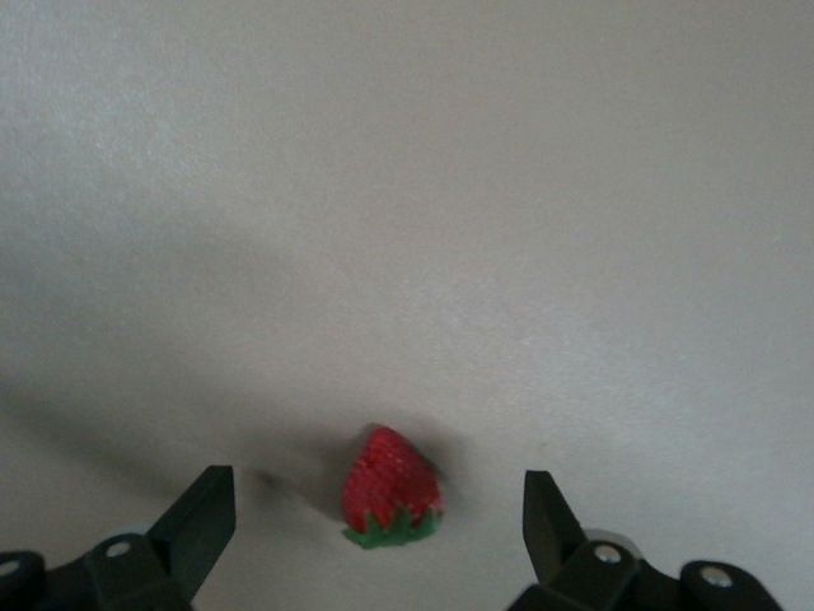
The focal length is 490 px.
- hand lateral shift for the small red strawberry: Right 0.4 centimetres.
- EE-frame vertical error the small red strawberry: Up 0.8 centimetres.
